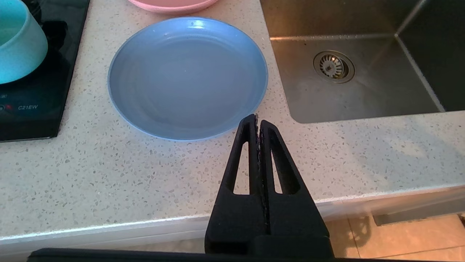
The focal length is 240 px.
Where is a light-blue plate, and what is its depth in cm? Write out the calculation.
Location: (187, 76)
Edges: (107, 82), (267, 75)
Apparent size = √((267 - 107)² + (82 - 75)²) = 160 px
True size ≈ 19.2 cm
Depth = focal length × true size / apparent size = 240 × 19.2 / 160 = 28.8 cm
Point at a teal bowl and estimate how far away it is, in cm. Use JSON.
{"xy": [20, 42], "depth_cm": 26.4}
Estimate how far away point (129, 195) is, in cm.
23.9
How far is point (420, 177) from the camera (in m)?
0.275
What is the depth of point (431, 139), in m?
0.300
